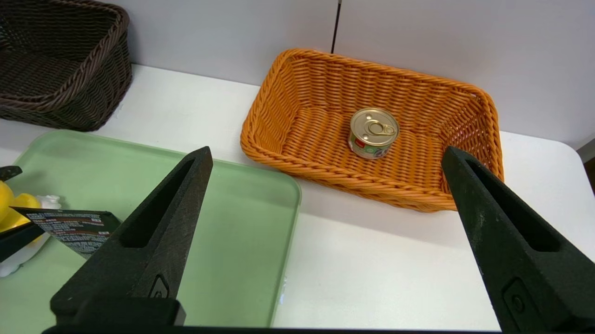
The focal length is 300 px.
Input: will need to grip the small tin can, how wide is it
Report lengths in metres.
Output: Approximately 0.062 metres
Input: At what distance from the camera does the tray @ [100, 170] appear? Report lengths in metres.
Output: Approximately 0.406 metres
Input: Measure the straight-line distance from the tray @ [100, 170] to the orange wicker basket @ [321, 85]. Report lengths in metres.
Output: Approximately 0.333 metres
